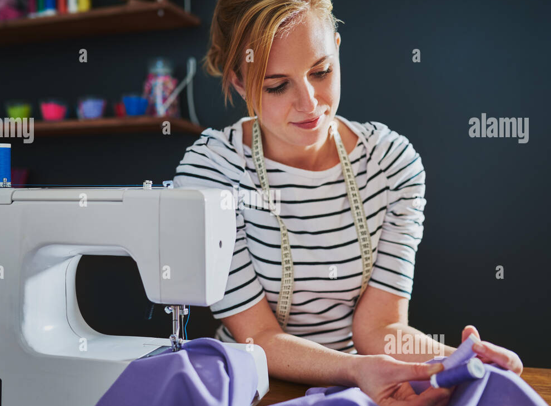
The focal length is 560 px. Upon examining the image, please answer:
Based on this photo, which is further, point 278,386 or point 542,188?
point 542,188

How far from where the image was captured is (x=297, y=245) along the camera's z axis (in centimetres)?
137

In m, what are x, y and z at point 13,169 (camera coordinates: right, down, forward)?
(-1.43, -0.18, 2.99)

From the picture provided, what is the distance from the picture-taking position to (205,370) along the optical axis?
84 centimetres

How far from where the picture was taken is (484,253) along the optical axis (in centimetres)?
229

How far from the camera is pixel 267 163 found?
1413 mm

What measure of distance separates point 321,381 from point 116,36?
7.49ft

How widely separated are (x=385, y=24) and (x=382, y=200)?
1.24 meters

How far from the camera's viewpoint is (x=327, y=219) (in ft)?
4.56

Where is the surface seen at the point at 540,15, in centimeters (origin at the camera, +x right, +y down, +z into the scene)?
(101, -71, 220)

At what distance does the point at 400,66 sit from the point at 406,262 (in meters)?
1.26

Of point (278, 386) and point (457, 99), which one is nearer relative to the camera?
point (278, 386)

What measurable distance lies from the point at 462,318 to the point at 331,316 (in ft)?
3.66

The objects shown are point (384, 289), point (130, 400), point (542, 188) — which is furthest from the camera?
point (542, 188)

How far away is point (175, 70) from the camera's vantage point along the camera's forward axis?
270 cm

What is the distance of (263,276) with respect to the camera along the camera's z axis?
1.36 m

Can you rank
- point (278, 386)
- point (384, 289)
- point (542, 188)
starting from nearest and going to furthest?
point (278, 386)
point (384, 289)
point (542, 188)

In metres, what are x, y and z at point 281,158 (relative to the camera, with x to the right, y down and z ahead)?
(0.02, -0.11, 1.42)

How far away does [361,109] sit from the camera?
2.43 meters

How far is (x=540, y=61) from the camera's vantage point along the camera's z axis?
86.8 inches

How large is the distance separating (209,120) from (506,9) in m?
1.34

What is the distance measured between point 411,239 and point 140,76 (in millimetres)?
1863
